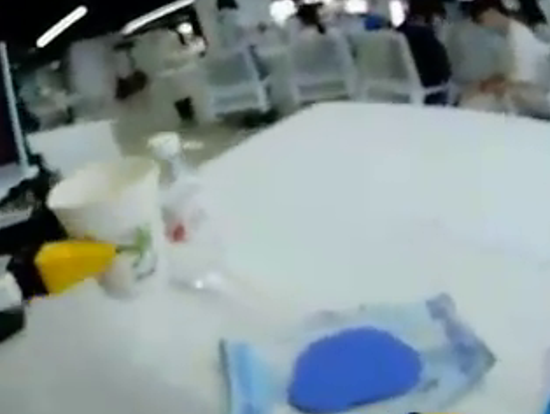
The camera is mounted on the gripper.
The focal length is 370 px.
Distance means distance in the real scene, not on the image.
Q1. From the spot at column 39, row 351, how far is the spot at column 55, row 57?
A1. 617.7 cm

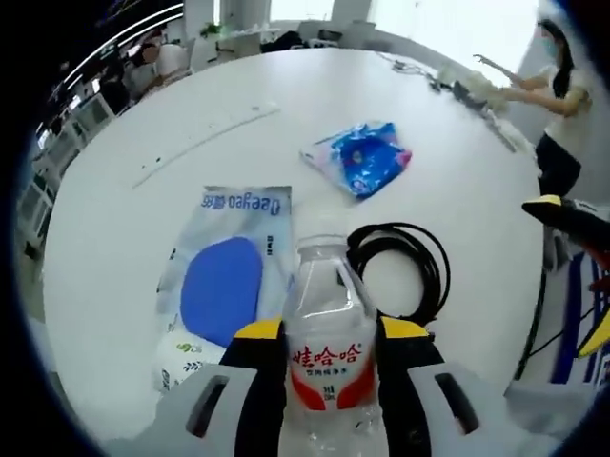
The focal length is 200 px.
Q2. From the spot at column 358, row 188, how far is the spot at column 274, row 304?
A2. 15.2 cm

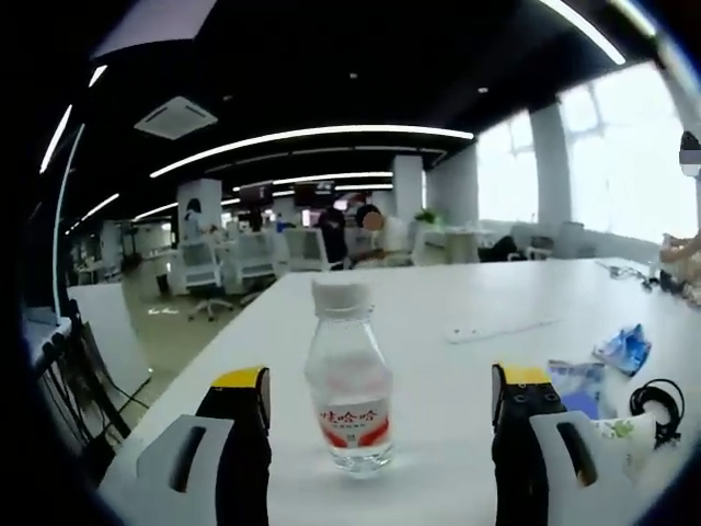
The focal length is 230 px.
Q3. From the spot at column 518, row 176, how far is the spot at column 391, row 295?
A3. 353.7 cm

